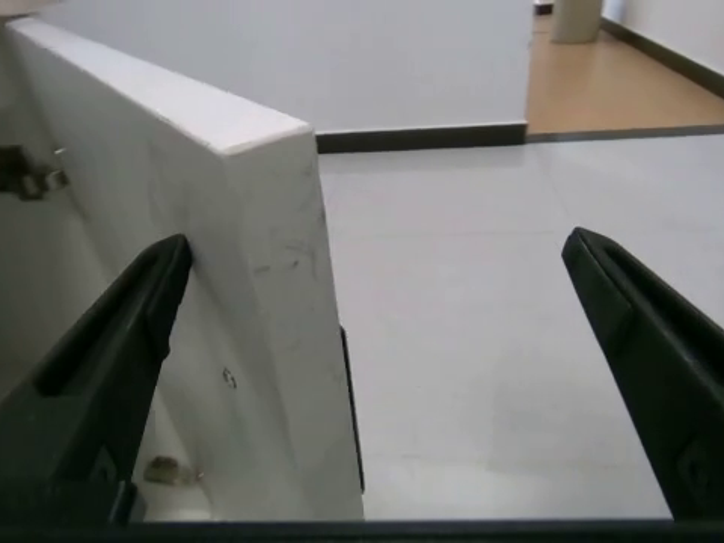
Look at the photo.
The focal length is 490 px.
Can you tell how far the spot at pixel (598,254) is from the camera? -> Around 0.1 metres.
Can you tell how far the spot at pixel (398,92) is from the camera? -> Around 1.4 metres.
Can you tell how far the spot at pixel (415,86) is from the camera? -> Around 1.4 metres.
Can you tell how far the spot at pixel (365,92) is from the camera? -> Around 1.4 metres.
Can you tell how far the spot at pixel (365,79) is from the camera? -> Around 1.4 metres.
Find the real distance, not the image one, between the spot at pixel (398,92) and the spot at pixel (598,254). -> Roughly 1.4 metres in a straight line.
